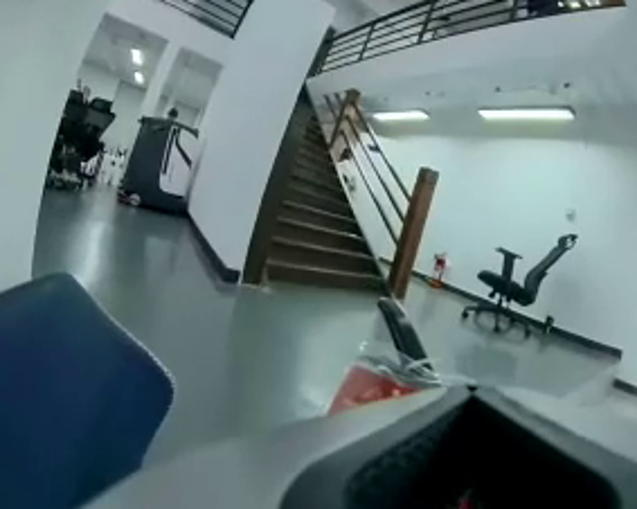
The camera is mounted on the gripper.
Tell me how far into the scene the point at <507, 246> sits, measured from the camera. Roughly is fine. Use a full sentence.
In this image, the depth of the point at <507, 246> is roughly 324 cm.

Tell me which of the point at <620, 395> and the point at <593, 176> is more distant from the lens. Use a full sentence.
Comparing how far the point at <620, 395> and the point at <593, 176> are from the camera, the farther is the point at <593, 176>.

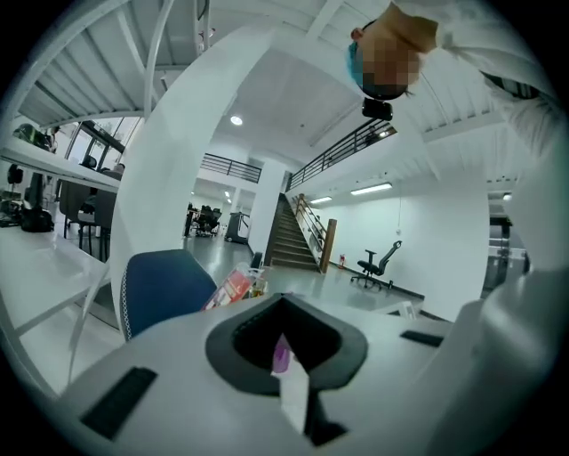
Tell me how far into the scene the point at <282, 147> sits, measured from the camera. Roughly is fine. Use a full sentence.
In this image, the depth of the point at <282, 147> is roughly 616 cm.

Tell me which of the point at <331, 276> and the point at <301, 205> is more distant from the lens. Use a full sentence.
Comparing how far the point at <331, 276> and the point at <301, 205> are from the camera, the farther is the point at <301, 205>.

